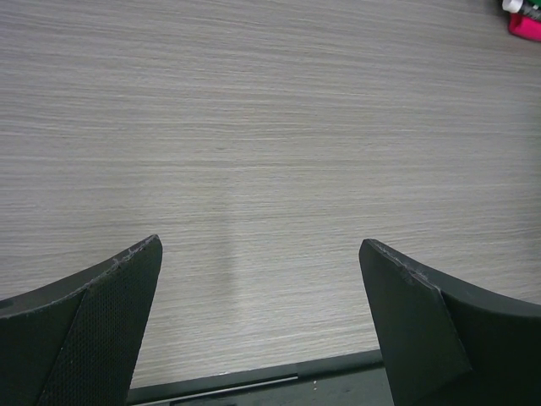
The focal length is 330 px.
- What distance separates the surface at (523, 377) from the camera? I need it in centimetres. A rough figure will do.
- 6 cm
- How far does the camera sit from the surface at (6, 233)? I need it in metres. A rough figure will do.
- 0.31 m
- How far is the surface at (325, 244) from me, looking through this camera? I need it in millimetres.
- 398 mm
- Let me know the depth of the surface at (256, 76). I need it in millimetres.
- 419 mm
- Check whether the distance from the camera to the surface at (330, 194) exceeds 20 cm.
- Yes
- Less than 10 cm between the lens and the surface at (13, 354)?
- Yes
